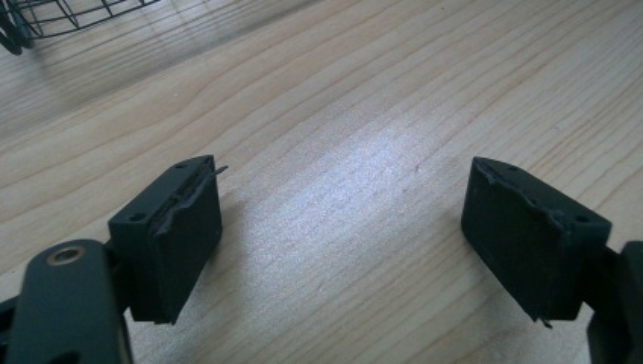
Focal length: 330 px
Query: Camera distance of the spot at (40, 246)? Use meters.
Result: 0.098m
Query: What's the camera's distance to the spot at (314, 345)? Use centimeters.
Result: 8.8cm
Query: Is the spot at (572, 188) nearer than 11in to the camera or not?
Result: yes
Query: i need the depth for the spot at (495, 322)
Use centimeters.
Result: 9.1cm
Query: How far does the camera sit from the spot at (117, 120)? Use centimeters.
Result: 11.8cm
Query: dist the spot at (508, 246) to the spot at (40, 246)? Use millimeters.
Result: 129mm
